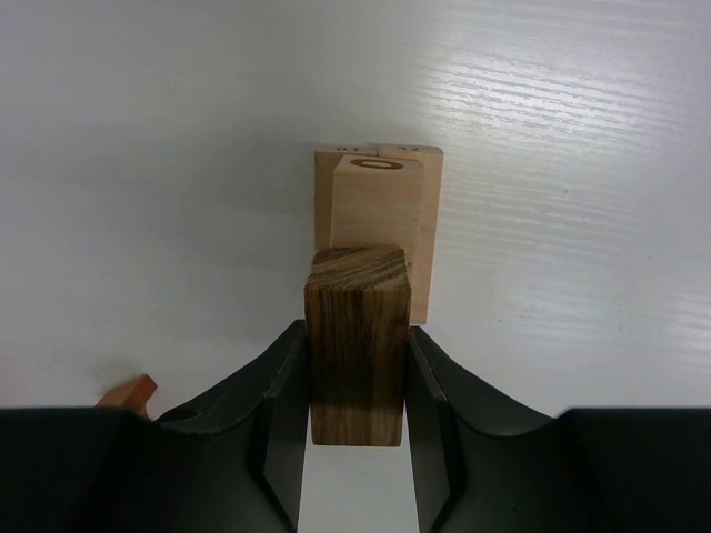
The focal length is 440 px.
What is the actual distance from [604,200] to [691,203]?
35 mm

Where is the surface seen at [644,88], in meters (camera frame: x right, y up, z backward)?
(0.105, 0.069, -0.162)

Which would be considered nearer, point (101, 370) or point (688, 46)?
point (688, 46)

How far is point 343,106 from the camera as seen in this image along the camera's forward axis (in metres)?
0.171

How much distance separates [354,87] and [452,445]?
14.1 cm

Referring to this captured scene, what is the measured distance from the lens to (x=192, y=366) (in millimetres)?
226

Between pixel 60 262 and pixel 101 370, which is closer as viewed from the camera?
pixel 60 262

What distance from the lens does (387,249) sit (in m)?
0.142

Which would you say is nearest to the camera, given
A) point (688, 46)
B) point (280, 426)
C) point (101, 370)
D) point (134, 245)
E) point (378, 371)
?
point (280, 426)

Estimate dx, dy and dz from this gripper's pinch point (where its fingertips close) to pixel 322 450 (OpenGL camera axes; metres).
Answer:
(-0.020, -0.078, -0.095)

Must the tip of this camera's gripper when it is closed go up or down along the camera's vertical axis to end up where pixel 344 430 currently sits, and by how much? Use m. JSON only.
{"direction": "down", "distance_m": 0.029}

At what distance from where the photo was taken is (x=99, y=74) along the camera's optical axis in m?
0.171

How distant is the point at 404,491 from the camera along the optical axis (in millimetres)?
253

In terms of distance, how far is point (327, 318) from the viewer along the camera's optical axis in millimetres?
122

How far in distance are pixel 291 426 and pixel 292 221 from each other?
0.358ft

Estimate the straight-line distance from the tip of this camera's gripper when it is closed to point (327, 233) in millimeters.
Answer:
50

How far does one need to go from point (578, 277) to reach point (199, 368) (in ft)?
0.623

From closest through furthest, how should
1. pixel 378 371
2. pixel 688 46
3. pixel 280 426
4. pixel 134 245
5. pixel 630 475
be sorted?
1. pixel 630 475
2. pixel 280 426
3. pixel 378 371
4. pixel 688 46
5. pixel 134 245

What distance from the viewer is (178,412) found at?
0.073 meters

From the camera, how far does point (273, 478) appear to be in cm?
8.1

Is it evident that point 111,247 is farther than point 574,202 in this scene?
Yes

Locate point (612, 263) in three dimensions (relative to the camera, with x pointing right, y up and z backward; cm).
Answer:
(10.9, 0.4, -19.0)

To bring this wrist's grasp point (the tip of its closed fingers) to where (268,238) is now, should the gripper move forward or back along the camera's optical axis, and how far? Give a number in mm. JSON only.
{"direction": "forward", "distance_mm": 46}

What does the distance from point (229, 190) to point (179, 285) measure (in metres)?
0.055

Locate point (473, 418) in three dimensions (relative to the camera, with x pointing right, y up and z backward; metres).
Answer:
(0.018, -0.024, -0.070)

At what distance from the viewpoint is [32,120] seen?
179 millimetres

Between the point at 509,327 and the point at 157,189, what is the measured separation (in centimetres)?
17.1
